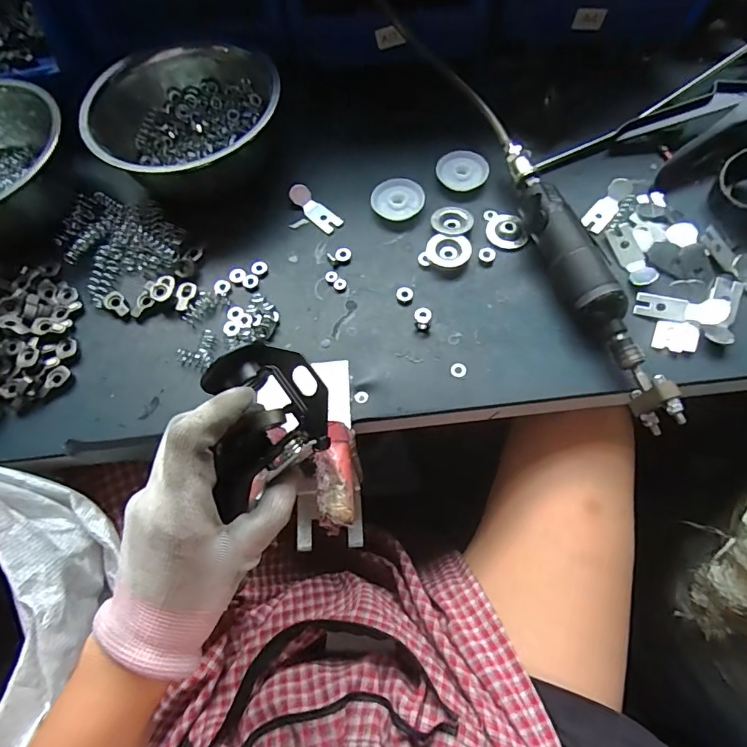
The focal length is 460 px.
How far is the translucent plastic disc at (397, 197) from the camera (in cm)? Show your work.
Edges: (370, 200), (425, 200)
Physical size across the line of sight ~ 5.4 cm
Size in pixels = 425 - 370 = 55 px
Depth = focal length * physical size / size in pixels = 460 * 5.4 / 55 = 45.2 cm
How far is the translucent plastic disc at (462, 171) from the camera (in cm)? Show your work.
Edges: (435, 171), (489, 171)
Physical size across the line of sight ~ 5.4 cm
Size in pixels = 489 - 435 = 54 px
Depth = focal length * physical size / size in pixels = 460 * 5.4 / 54 = 46.0 cm
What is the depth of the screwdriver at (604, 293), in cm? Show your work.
Edges: (511, 145), (671, 417)
Physical size across the line of sight ~ 26.0 cm
Size in pixels = sqrt((671 - 511)**2 + (417 - 145)**2) = 316 px
Depth = focal length * physical size / size in pixels = 460 * 26.0 / 316 = 37.8 cm
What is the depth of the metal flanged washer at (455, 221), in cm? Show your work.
Edges: (430, 221), (474, 221)
Physical size across the line of sight ~ 4.1 cm
Size in pixels = 474 - 430 = 44 px
Depth = focal length * physical size / size in pixels = 460 * 4.1 / 44 = 42.9 cm
